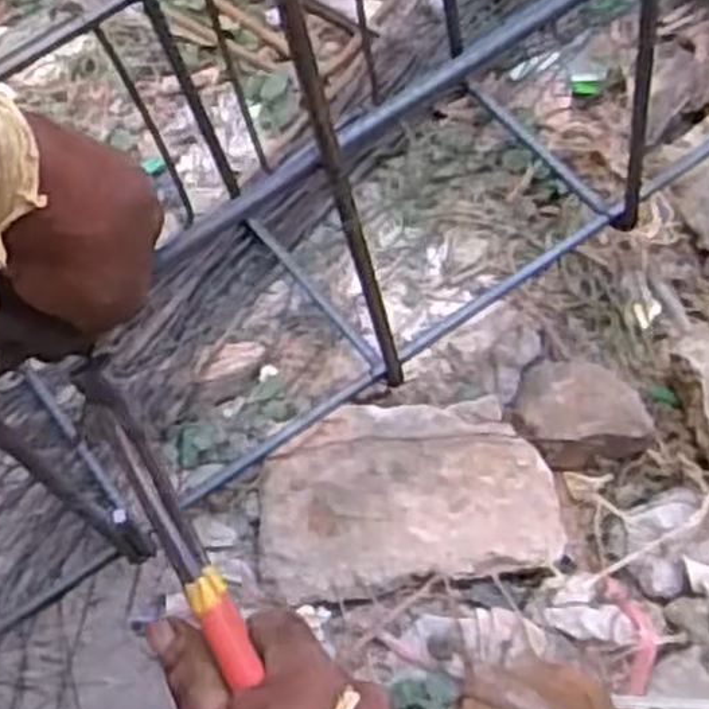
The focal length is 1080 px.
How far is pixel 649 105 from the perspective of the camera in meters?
0.748

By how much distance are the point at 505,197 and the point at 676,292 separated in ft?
0.428

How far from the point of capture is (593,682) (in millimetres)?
632

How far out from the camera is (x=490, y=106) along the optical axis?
0.763 metres

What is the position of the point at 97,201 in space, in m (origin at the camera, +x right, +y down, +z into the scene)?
(-0.083, -0.050, 0.346)

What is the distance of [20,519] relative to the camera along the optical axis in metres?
0.658

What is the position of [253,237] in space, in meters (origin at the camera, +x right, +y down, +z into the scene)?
(-0.068, -0.079, 0.725)

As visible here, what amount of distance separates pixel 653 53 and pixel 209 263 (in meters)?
0.353

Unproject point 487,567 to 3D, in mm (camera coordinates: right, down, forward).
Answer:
(80, 128, 654)

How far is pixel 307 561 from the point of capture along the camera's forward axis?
0.651 meters

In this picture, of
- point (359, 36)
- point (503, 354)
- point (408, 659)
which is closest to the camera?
point (408, 659)

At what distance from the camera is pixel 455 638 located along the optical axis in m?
0.649

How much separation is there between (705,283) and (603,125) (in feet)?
0.433

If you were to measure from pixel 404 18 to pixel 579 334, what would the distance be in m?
0.264

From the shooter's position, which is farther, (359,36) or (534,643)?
(359,36)

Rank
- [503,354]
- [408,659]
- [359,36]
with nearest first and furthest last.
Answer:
[408,659], [503,354], [359,36]

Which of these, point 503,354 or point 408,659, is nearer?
point 408,659

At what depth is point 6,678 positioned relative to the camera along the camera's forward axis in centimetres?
64.2

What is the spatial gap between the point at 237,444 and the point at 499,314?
0.627 feet

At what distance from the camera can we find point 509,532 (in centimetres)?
65.6

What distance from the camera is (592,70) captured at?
78.0 cm

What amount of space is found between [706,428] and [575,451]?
79 mm

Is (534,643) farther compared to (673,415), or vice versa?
(673,415)
